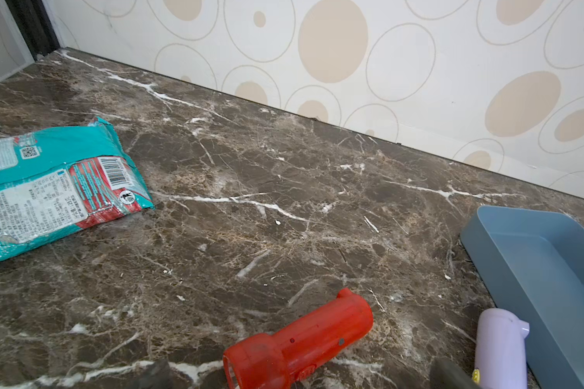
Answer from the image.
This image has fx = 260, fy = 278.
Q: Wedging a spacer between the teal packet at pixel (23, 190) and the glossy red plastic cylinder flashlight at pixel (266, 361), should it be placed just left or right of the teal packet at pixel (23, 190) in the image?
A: right
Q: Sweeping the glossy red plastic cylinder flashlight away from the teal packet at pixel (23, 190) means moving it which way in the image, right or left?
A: right
